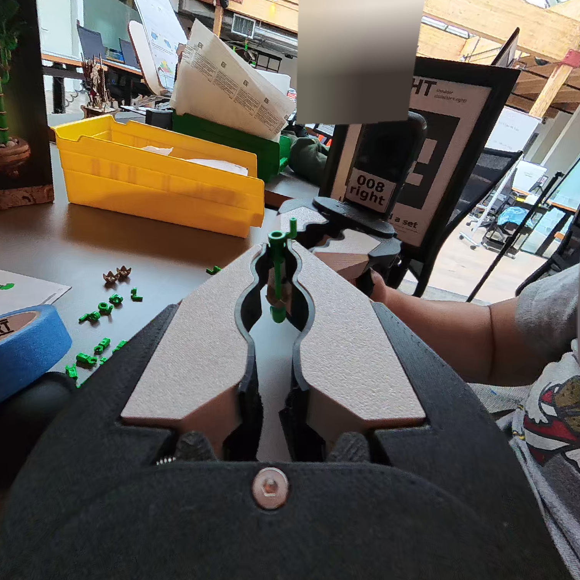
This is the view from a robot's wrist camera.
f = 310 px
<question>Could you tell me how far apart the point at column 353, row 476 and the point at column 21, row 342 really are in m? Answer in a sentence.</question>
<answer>In the real scene, the point at column 353, row 476 and the point at column 21, row 342 are separated by 0.18 m, point to point.</answer>
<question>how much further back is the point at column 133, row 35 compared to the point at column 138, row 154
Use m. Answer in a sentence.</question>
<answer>Measured from the camera, the point at column 133, row 35 sits behind the point at column 138, row 154 by 0.59 m.</answer>
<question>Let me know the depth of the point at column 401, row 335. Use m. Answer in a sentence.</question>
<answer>The z-distance from the camera to the point at column 401, row 335 is 0.09 m.</answer>
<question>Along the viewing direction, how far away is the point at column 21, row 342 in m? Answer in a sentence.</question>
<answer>The distance from the camera to the point at column 21, row 342 is 0.16 m.</answer>
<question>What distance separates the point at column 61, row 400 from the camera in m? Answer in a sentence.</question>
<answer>As far as I can tell, the point at column 61, row 400 is 0.17 m from the camera.</answer>
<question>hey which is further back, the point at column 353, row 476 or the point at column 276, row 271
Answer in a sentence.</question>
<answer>Between the point at column 353, row 476 and the point at column 276, row 271, the object deeper in the scene is the point at column 276, row 271.</answer>
